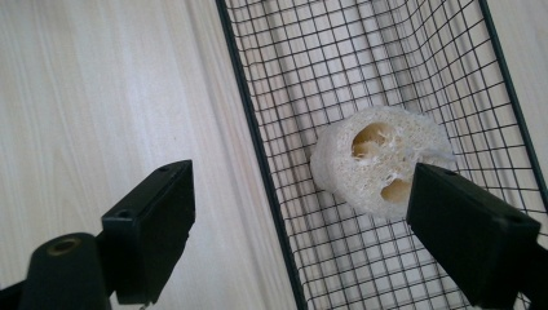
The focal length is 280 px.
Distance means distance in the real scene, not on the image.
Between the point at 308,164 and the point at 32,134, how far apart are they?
236 mm

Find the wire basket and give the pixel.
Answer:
[259,155]

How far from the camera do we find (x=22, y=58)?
0.800ft

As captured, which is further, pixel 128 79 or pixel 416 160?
pixel 128 79

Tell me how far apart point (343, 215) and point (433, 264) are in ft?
0.269

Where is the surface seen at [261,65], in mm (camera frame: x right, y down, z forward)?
(-10, -76, 238)

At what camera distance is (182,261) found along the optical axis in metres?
0.230

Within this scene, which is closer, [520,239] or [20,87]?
[520,239]

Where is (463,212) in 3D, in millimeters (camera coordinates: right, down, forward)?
(49, 15, 71)

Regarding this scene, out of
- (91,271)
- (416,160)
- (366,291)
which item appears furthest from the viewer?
(366,291)

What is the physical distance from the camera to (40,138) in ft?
0.784

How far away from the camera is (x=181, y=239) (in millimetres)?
84

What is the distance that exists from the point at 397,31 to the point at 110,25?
0.812 feet

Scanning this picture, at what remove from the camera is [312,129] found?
23.4 cm

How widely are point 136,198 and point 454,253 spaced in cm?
8.5

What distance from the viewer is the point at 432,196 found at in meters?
0.084

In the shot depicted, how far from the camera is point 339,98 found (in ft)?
0.769

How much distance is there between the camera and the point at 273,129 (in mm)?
235
